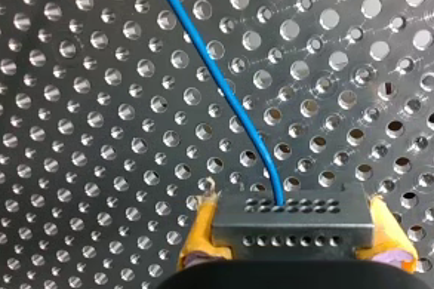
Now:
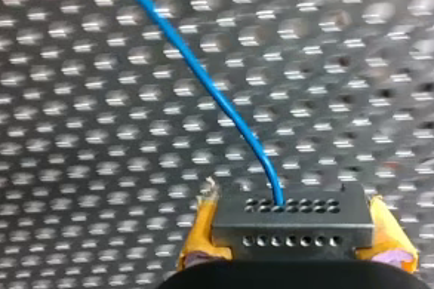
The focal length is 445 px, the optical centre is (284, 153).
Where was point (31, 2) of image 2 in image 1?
[135, 79]
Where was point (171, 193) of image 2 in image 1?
hidden
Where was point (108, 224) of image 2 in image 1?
hidden
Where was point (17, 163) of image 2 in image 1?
[111, 232]
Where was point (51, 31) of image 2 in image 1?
[152, 106]
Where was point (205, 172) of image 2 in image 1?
hidden
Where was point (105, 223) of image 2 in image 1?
hidden
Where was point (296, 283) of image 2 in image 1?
on the gripper
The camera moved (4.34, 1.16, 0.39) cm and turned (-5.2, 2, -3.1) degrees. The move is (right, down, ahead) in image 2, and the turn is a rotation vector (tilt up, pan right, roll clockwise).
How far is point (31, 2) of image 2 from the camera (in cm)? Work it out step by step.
Match in image 1: (135, 79)
Lens distortion: small
With the camera's turn undone = (135, 79) rotated by (5.2, -2, 3.1) degrees = (120, 27)
Parallax in x = 120 - 31 = 89 px
Pixels from centre = 120 - 284 = -164 px
Depth = (focal length * move right - pixels from centre * move ahead) / parallax = (445 * 4.34 - (-164) * 0.39) / 89 = (1931.3 - (-63.96)) / 89 = 1995.26 / 89 = 22.4 cm
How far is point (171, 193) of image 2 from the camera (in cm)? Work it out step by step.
Match in image 1: hidden, so can't triangulate
Depth by eye: about 26.4 cm
